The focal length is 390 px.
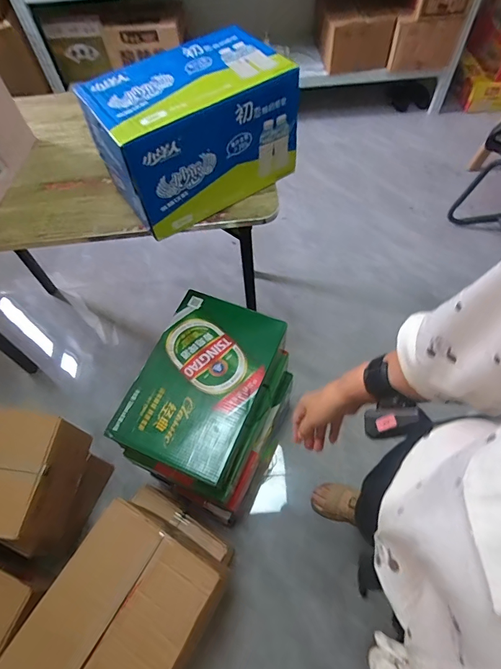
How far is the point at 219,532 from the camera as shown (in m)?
1.20

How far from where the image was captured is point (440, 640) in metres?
0.24

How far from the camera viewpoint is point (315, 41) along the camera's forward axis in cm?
207.3

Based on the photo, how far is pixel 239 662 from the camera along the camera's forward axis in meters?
1.06

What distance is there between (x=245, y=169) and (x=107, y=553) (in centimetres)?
84.8

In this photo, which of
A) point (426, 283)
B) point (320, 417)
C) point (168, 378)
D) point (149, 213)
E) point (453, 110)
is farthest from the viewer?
point (453, 110)

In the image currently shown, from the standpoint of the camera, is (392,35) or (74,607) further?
(392,35)

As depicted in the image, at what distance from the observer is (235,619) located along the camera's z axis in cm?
111.4

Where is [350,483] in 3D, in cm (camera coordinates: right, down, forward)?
(30.4, 45.5, 119.1)

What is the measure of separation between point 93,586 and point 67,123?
1122 mm

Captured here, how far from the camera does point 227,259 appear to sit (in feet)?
5.48

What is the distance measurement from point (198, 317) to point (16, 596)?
2.938ft

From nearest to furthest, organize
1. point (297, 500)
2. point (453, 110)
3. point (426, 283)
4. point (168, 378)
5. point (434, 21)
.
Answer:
point (168, 378)
point (297, 500)
point (426, 283)
point (434, 21)
point (453, 110)

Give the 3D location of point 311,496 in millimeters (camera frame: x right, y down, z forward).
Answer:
(188, 497, 1200)

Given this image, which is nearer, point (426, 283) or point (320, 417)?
point (320, 417)

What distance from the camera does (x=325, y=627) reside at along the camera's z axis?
3.520 ft

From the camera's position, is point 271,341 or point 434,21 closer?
point 271,341

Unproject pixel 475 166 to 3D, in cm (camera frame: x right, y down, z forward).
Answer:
(112.5, -83.7, 194.8)

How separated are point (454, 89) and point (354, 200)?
96.5 cm

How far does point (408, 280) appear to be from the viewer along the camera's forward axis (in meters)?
1.61

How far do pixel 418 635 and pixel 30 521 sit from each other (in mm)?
907

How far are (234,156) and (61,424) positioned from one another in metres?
0.77

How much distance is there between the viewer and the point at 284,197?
1.84 metres
